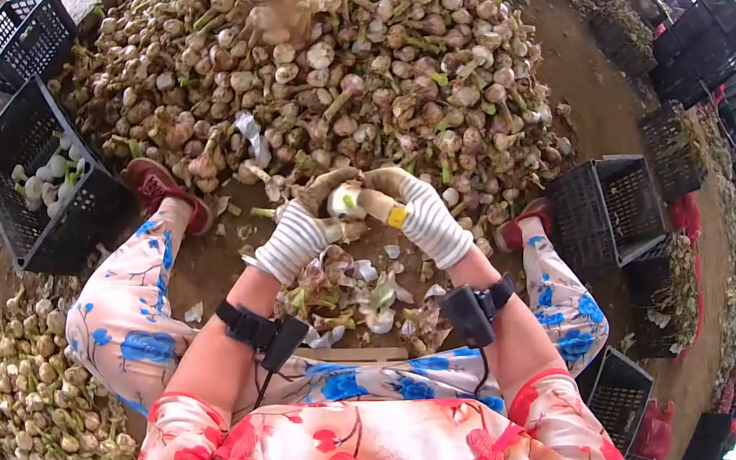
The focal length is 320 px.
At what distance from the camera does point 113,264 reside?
33.8 cm

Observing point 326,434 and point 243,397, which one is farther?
point 243,397

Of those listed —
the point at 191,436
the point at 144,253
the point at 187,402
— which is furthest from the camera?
the point at 144,253

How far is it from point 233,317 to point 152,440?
16.0 cm

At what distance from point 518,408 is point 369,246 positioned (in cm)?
50.8

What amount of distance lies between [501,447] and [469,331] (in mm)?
127

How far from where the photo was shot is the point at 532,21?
0.961 metres

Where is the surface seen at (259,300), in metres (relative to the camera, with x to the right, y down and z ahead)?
(-0.114, 0.076, 0.317)

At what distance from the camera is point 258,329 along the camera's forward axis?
313mm

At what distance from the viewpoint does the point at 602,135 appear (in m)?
0.854

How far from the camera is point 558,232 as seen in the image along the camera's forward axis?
0.754m

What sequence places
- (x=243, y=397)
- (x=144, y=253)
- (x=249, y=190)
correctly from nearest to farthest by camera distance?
(x=243, y=397) → (x=144, y=253) → (x=249, y=190)

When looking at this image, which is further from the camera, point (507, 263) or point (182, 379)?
point (507, 263)

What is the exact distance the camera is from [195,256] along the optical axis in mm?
625

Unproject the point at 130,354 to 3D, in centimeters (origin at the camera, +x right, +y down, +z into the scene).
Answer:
(-26.0, 14.4, 26.1)

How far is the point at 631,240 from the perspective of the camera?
69.9 cm

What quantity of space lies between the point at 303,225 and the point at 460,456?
10.58 inches

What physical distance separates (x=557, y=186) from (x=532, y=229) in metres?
0.172

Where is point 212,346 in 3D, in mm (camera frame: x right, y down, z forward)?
(-158, 124, 285)

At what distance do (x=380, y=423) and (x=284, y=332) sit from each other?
6.14 inches

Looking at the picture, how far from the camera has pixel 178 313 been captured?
0.588 metres

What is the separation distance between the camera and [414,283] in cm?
73.1

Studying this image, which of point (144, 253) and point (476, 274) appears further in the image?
point (144, 253)
